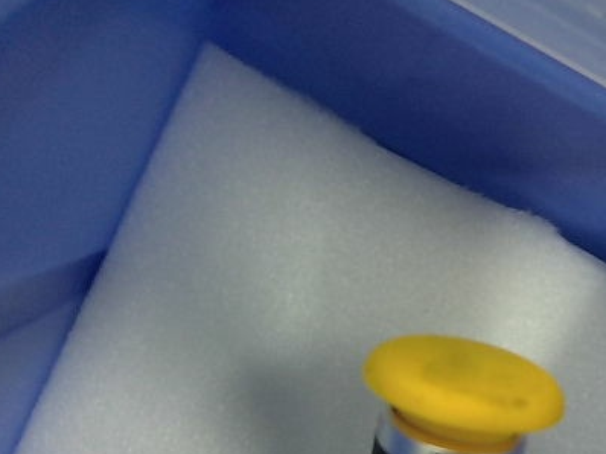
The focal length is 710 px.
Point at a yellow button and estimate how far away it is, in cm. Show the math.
Location: (471, 392)
Edge pixels: (364, 368), (563, 414)
Span in the image = sqrt((563 - 364)**2 + (414 - 368)**2) = 204 px
Physical span ~ 4.0 cm
Distance = focal length * physical span / span in the image = 710 * 4.0 / 204 = 13.9 cm
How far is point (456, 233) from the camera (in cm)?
16.7
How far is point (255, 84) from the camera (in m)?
0.159
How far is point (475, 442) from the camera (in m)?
0.135
